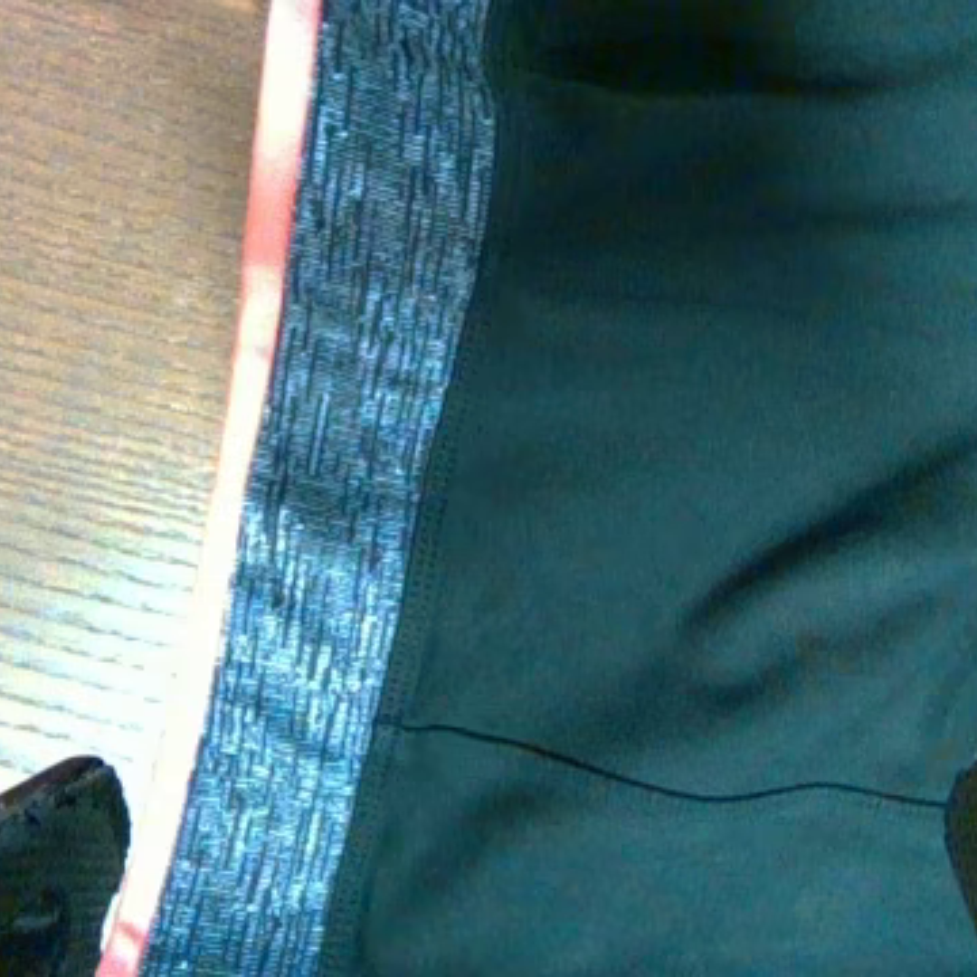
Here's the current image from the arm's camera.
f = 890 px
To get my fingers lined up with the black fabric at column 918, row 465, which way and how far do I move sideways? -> 3.7 inches to the right
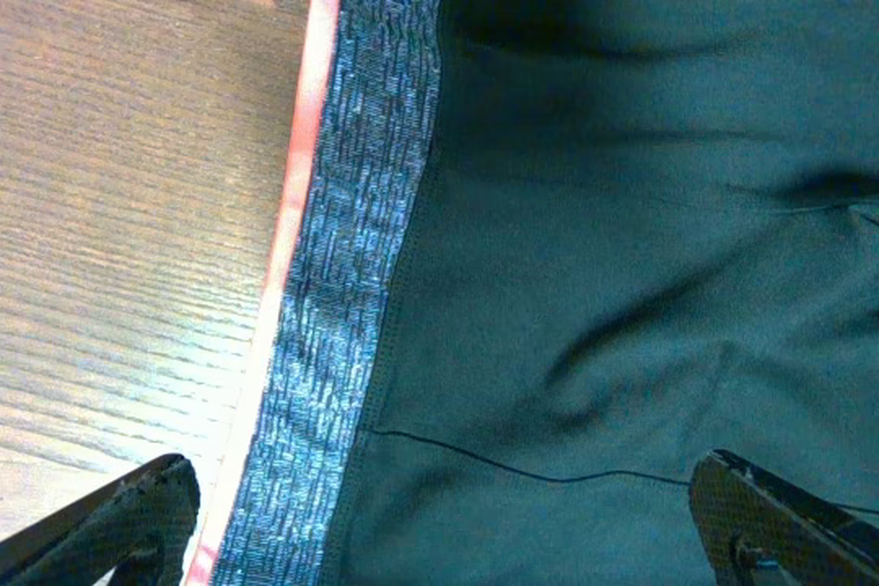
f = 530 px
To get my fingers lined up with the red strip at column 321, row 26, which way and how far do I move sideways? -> 1.7 inches to the left
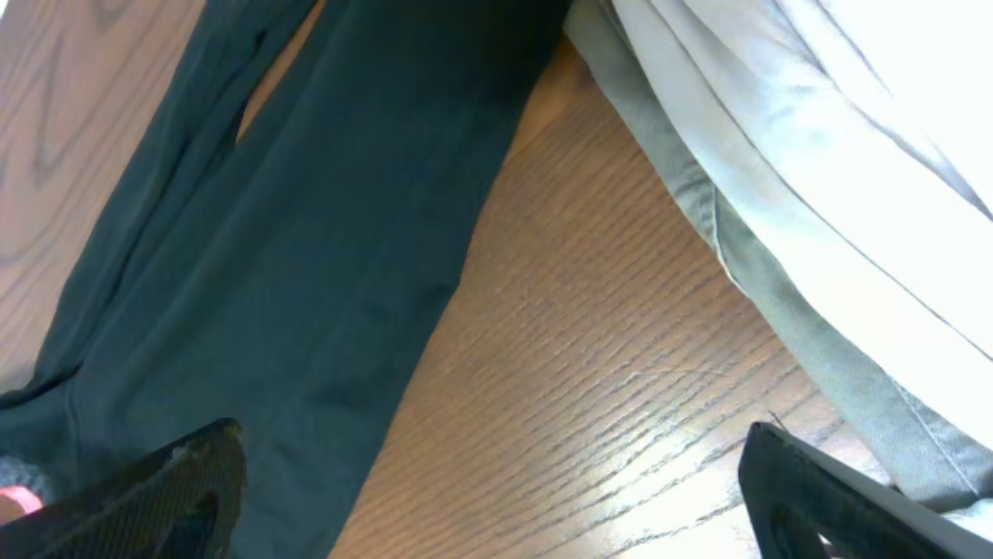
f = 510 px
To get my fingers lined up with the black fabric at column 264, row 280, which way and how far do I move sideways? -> 5.1 inches to the left
